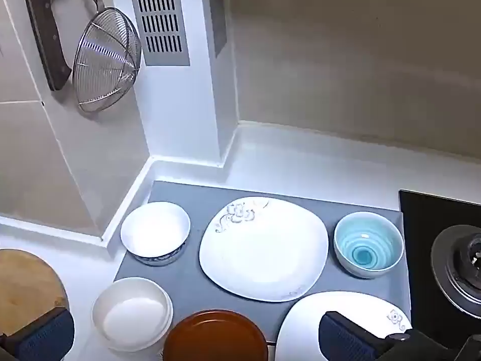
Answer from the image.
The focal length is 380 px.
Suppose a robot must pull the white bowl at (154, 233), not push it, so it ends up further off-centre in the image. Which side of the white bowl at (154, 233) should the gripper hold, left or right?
left
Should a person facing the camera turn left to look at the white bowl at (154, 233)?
no
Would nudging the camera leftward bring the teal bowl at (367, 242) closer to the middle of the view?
no
